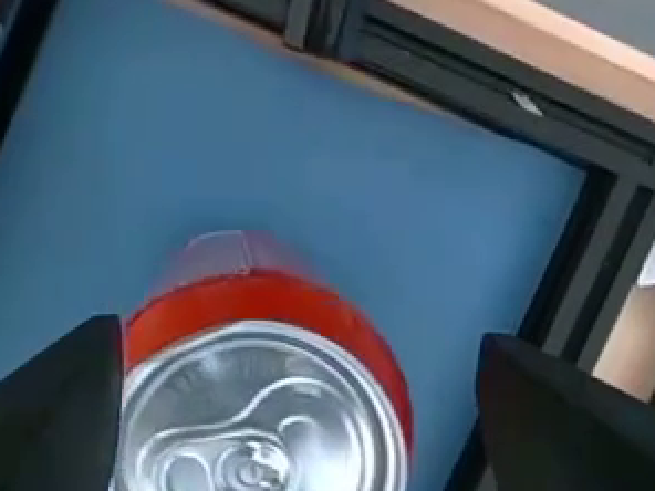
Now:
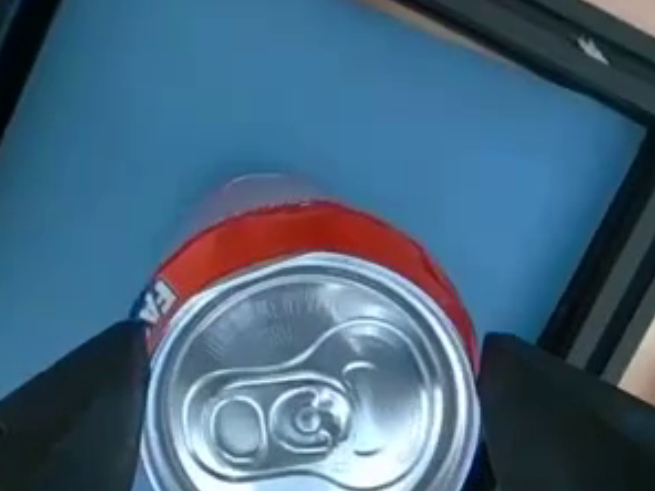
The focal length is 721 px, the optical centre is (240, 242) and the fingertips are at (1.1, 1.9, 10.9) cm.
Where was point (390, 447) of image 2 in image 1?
out of view
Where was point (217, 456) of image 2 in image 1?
out of view
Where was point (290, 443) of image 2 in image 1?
out of view
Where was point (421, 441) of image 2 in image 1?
[356, 487]
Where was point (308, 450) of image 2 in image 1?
out of view
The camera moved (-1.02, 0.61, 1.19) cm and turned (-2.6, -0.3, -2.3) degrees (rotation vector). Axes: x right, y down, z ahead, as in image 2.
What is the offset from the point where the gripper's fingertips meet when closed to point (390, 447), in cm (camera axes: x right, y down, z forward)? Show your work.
Match in image 1: out of view, so can't triangulate
Estimated depth ≈ 10.6 cm
Right of the camera = (x - centre x) * depth / focal length = (390 - 240) * 10.6 / 721 = 2.2 cm
Down from the camera = (y - centre y) * depth / focal length = (447 - 242) * 10.6 / 721 = 3.0 cm
Offset = (right, down, depth) - fingertips = (2.2, 3.0, 10.6) - (1.1, 1.9, 10.9) = (1.1, 1.1, -0.3) cm
Between the fingers? yes
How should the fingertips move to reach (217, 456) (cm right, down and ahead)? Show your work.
Match in image 1: out of view, so can't triangulate
Estimated depth ≈ 10.6 cm
Right of the camera = (x - centre x) * depth / focal length = (217 - 240) * 10.6 / 721 = -0.3 cm
Down from the camera = (y - centre y) * depth / focal length = (456 - 242) * 10.6 / 721 = 3.1 cm
Offset = (right, down, depth) - fingertips = (-0.3, 3.1, 10.6) - (1.1, 1.9, 10.9) = (-1.4, 1.2, -0.3) cm
Between the fingers? maybe
